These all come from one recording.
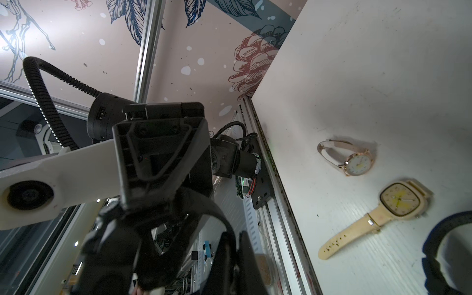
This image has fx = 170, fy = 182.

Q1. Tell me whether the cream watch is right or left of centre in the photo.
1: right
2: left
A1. 1: right

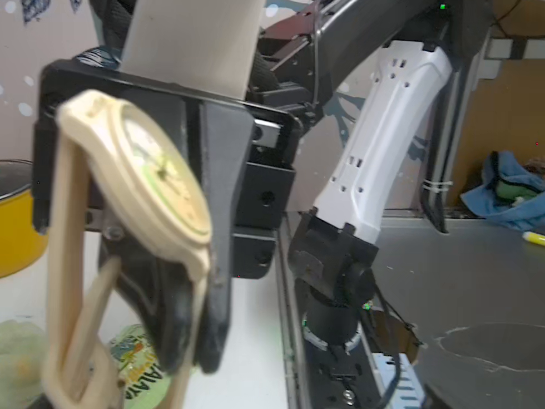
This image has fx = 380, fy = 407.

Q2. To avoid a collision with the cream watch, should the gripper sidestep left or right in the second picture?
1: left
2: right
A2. 2: right

